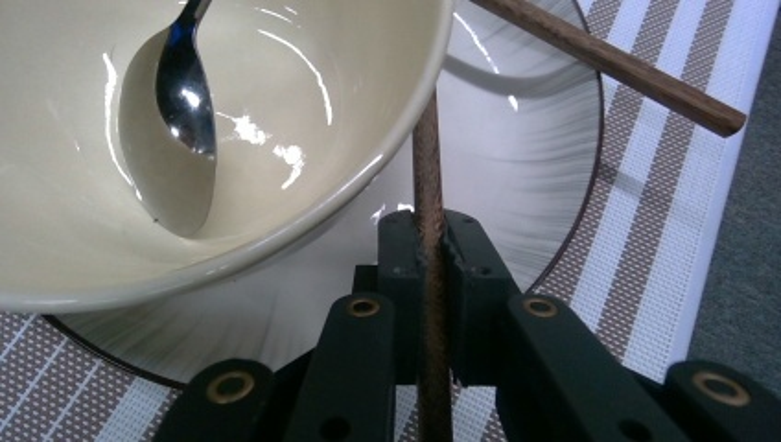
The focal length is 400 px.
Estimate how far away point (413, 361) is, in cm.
7.8
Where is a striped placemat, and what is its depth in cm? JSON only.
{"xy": [627, 277], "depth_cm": 14.0}
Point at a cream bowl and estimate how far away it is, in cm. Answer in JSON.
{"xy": [323, 67], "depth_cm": 13.7}
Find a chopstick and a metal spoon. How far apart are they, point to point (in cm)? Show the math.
Chopstick: pixel (660, 87), depth ≈ 9.1 cm
Metal spoon: pixel (166, 113), depth ≈ 9.8 cm
Difference across the image ≈ 11.7 cm
Depth difference = 9.8 − 9.1 = 0.7 cm
Total distance = √(difference across the image² + depth difference²) = √(11.7² + 0.7²) = 11.7 cm
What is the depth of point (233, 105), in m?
0.135
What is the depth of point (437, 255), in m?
0.094
